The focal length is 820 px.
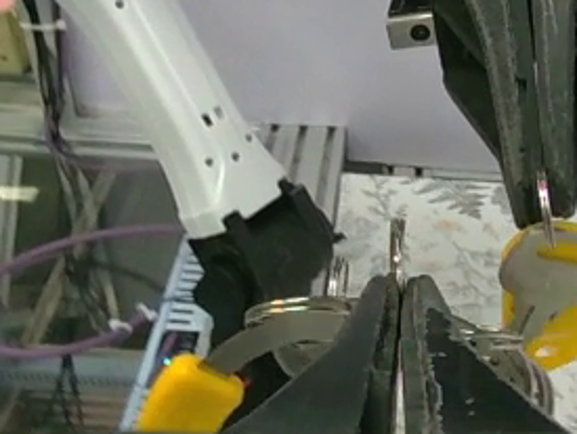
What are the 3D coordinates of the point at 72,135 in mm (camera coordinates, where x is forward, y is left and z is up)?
(876, 218, 84)

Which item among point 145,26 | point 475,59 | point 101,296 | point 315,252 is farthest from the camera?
point 101,296

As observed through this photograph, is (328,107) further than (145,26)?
Yes

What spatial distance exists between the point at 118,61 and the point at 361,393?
459 mm

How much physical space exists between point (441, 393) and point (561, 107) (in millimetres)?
100

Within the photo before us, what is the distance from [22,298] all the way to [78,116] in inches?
9.98

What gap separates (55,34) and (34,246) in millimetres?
213

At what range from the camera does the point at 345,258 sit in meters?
0.73

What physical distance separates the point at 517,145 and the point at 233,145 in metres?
0.38

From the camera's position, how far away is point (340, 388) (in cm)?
9.2

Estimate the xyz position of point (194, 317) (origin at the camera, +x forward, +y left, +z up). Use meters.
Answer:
(0.681, 0.074, -0.081)

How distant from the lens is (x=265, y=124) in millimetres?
883

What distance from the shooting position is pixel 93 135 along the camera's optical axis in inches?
34.39

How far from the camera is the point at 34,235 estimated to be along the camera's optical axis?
774 millimetres

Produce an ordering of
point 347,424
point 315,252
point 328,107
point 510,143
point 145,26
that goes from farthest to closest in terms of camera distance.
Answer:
point 328,107 > point 315,252 > point 145,26 > point 510,143 > point 347,424

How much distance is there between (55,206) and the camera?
2.642ft

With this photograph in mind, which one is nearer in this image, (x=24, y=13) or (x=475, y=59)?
(x=475, y=59)

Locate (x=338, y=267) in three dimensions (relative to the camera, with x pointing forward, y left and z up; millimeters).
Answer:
(718, -45, -43)

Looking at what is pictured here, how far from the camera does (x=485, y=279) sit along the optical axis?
2.307ft

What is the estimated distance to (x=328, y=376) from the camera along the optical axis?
97mm

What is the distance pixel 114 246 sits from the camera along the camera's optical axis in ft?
2.47

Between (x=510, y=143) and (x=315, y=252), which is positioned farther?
(x=315, y=252)

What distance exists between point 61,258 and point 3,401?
0.15 meters
